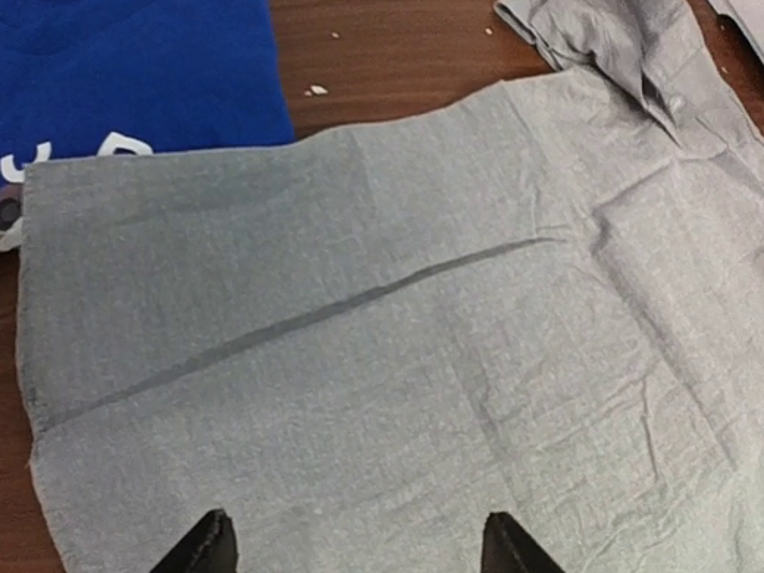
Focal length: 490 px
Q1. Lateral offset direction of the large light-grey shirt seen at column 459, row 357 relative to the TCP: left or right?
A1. right

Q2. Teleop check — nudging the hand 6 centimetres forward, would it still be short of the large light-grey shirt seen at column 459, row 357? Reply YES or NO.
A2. YES

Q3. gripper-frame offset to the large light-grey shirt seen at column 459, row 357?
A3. right 4.9 centimetres, then down 4.3 centimetres, then forward 13.6 centimetres

